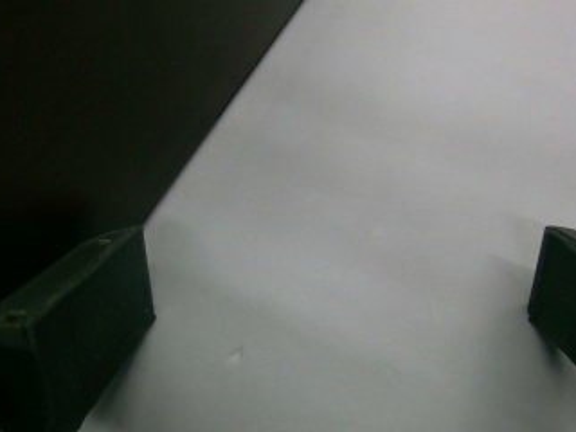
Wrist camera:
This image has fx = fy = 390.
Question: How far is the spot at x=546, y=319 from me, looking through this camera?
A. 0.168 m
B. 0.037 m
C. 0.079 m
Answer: C

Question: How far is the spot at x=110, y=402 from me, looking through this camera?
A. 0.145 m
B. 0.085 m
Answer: B

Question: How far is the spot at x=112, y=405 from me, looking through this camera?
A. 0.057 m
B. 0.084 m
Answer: B

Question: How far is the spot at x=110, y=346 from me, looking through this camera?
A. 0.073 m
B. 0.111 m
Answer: A

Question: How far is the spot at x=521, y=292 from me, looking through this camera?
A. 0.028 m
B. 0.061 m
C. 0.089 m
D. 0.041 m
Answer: C

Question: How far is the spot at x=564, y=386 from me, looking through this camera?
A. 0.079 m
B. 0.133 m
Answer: A

